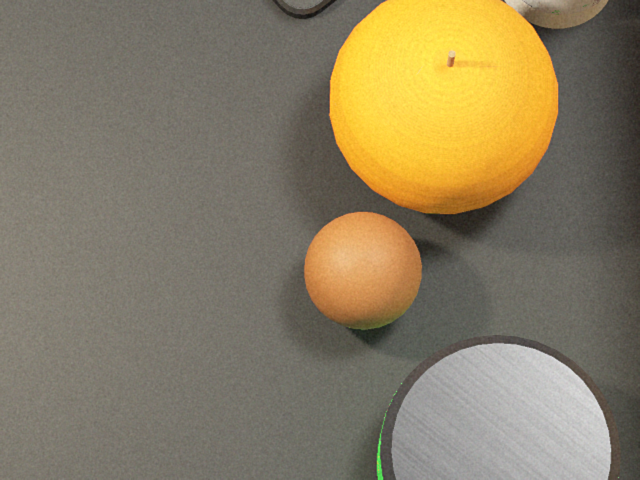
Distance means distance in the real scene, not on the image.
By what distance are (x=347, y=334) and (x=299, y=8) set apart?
0.127 m

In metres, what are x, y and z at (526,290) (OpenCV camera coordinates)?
(0.077, 0.019, 0.887)

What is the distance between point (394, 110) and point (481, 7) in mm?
50

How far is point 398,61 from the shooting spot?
832mm

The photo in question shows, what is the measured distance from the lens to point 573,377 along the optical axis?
842 mm

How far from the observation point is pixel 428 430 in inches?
32.93

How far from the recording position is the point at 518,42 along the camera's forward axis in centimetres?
84.0

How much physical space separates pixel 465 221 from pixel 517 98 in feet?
0.247

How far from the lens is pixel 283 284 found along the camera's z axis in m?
0.887

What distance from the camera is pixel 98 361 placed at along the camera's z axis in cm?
87.8

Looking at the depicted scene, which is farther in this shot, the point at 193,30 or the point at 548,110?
the point at 193,30

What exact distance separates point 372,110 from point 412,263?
59mm

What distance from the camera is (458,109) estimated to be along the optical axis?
32.57 inches

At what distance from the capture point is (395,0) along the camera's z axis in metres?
0.854

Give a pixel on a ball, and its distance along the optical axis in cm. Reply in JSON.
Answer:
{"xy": [362, 270], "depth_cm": 84.5}

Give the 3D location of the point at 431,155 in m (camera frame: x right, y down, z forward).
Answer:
(0.039, -0.030, 0.832)

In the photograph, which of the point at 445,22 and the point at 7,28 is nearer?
the point at 445,22
